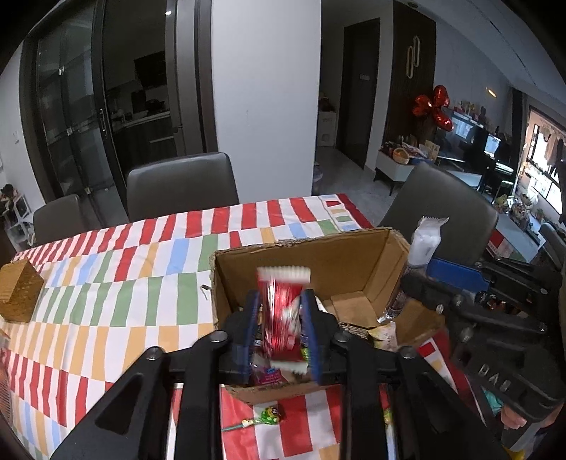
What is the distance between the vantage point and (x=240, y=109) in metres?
1.019

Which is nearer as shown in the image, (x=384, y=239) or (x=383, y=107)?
(x=384, y=239)

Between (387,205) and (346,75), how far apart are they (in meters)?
2.111

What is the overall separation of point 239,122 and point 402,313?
1180mm

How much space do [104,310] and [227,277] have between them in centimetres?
30.2

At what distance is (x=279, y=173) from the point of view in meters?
1.338

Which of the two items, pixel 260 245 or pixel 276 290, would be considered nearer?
pixel 276 290

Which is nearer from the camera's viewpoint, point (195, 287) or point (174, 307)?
point (174, 307)

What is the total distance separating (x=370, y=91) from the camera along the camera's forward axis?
2.034 m

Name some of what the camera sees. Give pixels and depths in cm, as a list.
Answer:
- open cardboard box (336, 262): 27.7 cm
- red packet (279, 318): 10.5 cm
- green lollipop (269, 415): 19.7 cm

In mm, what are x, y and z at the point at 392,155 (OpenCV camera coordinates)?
(1147, -869, 1897)

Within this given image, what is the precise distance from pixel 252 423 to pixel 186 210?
59.2 centimetres

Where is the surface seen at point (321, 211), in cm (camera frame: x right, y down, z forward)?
(10.5, -7.4, 54.7)

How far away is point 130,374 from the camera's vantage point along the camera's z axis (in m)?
0.051

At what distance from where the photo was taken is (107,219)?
1364mm

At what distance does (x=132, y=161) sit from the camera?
103.47 inches

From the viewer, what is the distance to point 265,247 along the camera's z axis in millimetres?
233

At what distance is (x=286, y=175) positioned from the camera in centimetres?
136.2
